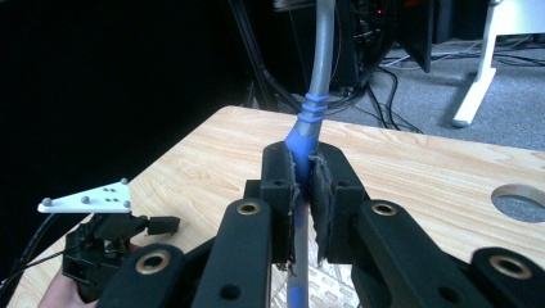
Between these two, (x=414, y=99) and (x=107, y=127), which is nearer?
(x=107, y=127)

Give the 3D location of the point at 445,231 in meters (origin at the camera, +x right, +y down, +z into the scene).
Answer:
(0.176, 0.079, 0.282)

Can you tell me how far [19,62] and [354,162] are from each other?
909 mm

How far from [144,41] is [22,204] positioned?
2.137 feet

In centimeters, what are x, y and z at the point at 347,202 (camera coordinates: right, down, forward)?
(2.0, 1.3, 7.6)

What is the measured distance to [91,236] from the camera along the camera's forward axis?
277mm

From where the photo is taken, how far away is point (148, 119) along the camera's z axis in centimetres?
108.6

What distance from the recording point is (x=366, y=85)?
5.695 feet

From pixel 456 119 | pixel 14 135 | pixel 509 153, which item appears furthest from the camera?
pixel 456 119

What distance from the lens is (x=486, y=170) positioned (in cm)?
32.3

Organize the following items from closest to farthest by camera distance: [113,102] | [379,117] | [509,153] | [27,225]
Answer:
1. [509,153]
2. [27,225]
3. [113,102]
4. [379,117]

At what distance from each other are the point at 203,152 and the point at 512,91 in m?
1.510

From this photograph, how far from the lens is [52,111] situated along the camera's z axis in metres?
0.827

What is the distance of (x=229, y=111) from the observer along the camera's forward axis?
2.088 feet

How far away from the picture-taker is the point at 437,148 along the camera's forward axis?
370mm

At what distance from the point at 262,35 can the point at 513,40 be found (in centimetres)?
148.7

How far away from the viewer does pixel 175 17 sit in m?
1.100

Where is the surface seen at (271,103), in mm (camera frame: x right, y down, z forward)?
(-1, -287, 1596)

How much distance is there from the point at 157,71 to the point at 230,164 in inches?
30.87

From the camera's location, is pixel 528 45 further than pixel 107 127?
Yes

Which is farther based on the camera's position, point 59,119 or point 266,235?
point 59,119

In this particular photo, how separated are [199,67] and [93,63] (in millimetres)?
446

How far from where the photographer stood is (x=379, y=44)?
1.747 meters
